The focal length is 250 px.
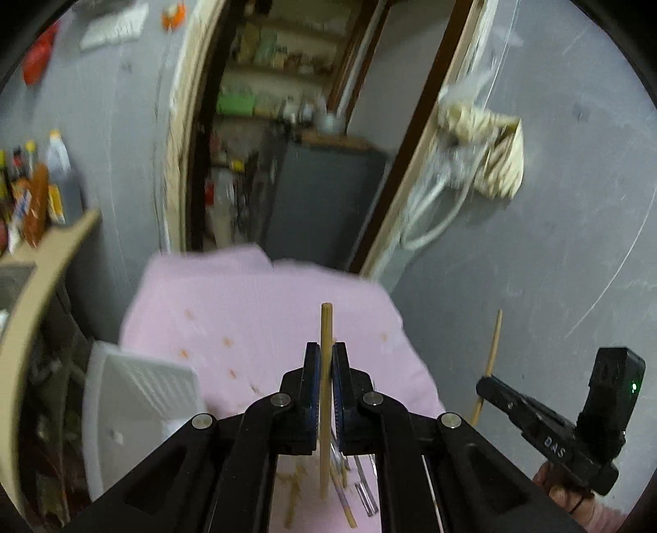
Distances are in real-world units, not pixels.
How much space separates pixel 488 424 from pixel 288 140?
1.26 meters

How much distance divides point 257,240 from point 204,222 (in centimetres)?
45.2

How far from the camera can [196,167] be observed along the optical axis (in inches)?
45.55

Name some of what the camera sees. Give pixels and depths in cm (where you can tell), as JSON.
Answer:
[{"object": "white slotted utensil holder", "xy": [140, 406]}, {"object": "pink cloth", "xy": [255, 320], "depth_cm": 38.0}, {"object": "wooden chopstick", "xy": [327, 328]}]

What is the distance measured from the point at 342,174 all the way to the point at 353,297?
745 mm

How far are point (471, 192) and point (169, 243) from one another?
926 millimetres

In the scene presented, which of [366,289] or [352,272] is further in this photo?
[352,272]

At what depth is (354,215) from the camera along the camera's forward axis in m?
1.22

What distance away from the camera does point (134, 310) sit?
0.32 meters

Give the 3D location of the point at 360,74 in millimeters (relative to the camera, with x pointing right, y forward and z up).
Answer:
(240, 1235, 1416)

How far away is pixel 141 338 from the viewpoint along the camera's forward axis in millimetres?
282

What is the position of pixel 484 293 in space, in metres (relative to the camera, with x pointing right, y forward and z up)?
(0.471, 0.635, -0.024)

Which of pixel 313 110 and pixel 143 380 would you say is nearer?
pixel 143 380

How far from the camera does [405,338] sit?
18.10 inches

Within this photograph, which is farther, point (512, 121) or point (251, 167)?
point (251, 167)

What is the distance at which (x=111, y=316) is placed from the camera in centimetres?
70.1

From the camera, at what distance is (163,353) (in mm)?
286

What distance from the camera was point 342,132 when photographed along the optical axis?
1.15 m
